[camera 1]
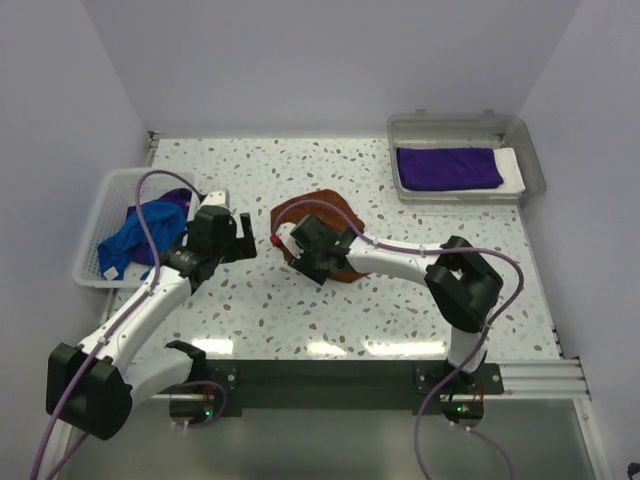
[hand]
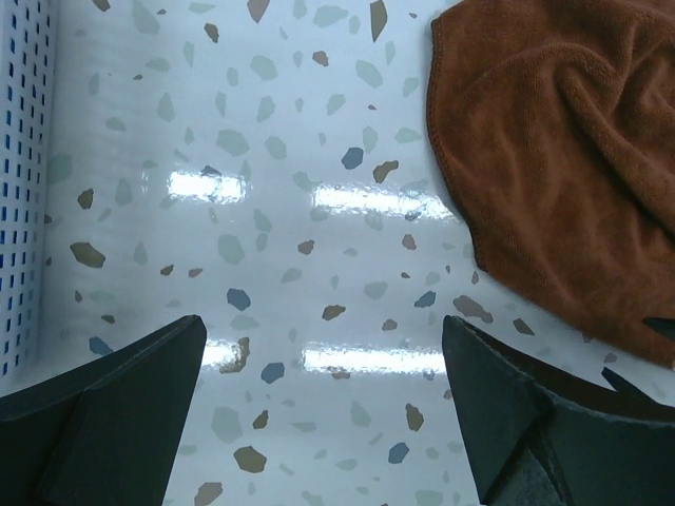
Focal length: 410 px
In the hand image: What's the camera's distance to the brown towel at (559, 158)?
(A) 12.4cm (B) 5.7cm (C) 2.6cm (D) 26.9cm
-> D
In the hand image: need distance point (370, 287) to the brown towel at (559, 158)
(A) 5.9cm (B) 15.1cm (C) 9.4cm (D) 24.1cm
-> B
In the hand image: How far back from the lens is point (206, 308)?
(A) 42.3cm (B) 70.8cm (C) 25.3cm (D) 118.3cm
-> C
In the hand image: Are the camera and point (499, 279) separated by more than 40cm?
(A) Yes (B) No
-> B
